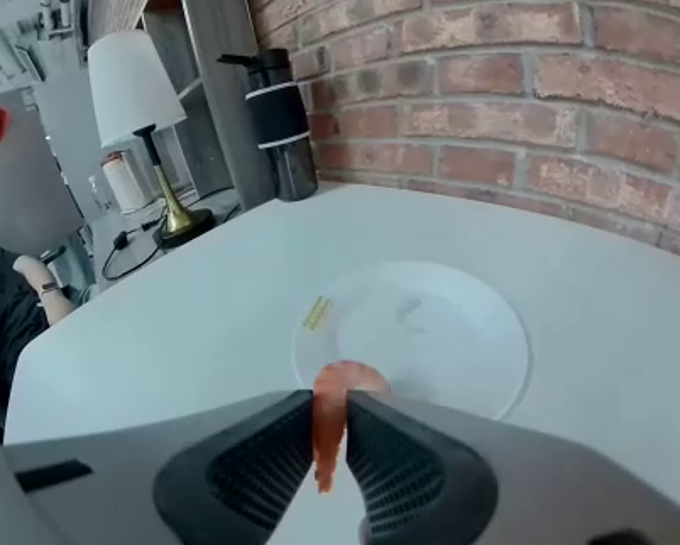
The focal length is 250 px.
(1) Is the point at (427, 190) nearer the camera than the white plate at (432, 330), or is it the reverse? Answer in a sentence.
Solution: The white plate at (432, 330) is closer to the camera.
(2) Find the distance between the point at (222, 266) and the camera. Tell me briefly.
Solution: Somewhere near 29.0 cm.
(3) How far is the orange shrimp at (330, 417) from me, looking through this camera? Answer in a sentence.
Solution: I'd say 10.9 cm.
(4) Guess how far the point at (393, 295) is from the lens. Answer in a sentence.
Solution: The camera is 19.9 cm from the point at (393, 295).
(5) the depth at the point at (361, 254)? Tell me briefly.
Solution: Somewhere near 26.7 cm.
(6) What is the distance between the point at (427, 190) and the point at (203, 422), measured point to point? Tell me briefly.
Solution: Somewhere around 39.8 cm.
